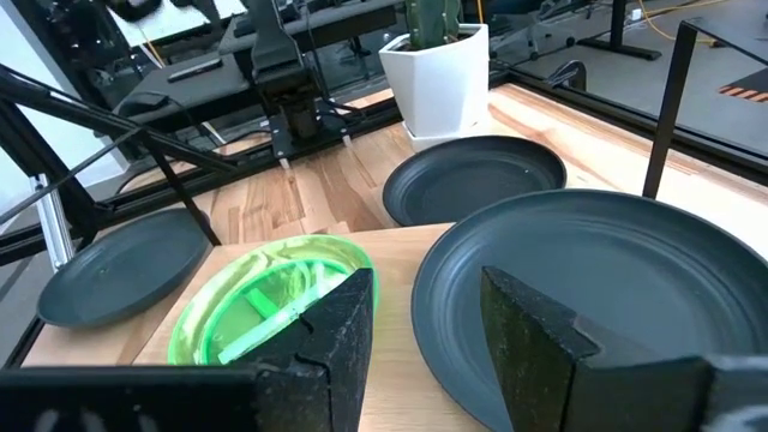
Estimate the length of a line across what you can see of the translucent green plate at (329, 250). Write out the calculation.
True span ≈ 15.7 cm
Opposite edges: (168, 353), (342, 238)
Apparent span = √((342 - 168)² + (353 - 238)²) = 209 px
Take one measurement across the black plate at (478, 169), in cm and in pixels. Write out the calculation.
True span ≈ 19.9 cm
Opposite edges: (384, 203), (550, 150)
Apparent span = √((550 - 384)² + (203 - 150)²) = 174 px
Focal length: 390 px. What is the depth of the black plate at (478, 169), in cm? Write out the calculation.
Depth = focal length × true span / apparent span = 390 × 19.9 / 174 = 44.6 cm
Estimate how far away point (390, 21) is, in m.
0.927
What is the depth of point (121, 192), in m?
0.647
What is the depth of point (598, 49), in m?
3.055
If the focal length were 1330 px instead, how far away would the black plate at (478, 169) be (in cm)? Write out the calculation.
Depth = focal length × true span / apparent span = 1330 × 19.9 / 174 = 152.1 cm
